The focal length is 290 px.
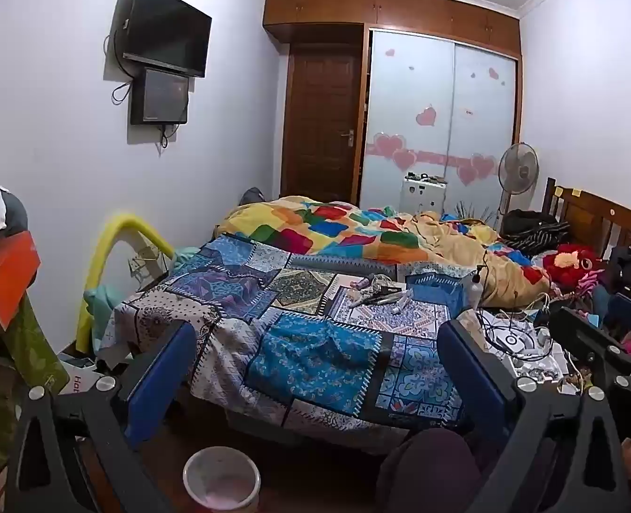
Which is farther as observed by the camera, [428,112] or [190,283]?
[428,112]

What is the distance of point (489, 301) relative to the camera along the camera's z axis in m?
0.871

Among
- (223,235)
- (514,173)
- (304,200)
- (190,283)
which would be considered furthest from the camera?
(514,173)

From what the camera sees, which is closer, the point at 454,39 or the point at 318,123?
the point at 454,39

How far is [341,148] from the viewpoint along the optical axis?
304.6 centimetres

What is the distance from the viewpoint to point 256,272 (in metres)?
0.944

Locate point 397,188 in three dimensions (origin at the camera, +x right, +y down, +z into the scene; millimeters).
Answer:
(743, -608, 2490)

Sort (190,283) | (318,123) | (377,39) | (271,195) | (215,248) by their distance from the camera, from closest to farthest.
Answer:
(190,283), (215,248), (377,39), (318,123), (271,195)

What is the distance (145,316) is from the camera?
1.912 feet

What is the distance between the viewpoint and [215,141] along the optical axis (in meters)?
1.922

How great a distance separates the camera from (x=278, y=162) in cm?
324.6

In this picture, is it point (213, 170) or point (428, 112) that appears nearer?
point (213, 170)

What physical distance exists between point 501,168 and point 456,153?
23.02 inches

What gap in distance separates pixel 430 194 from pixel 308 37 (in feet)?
6.870

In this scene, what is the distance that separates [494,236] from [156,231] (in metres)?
1.908

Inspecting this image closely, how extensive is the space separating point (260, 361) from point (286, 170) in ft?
9.737

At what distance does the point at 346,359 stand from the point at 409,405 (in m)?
0.171

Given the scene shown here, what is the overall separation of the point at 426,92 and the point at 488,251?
67.75 inches

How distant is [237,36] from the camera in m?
1.765

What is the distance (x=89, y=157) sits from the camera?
892 millimetres

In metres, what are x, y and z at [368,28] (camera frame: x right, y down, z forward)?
(0.478, -2.018, 1.952)

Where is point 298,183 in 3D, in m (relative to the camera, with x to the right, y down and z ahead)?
(-0.202, -0.846, 3.305)

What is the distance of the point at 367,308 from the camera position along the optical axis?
28.90 inches
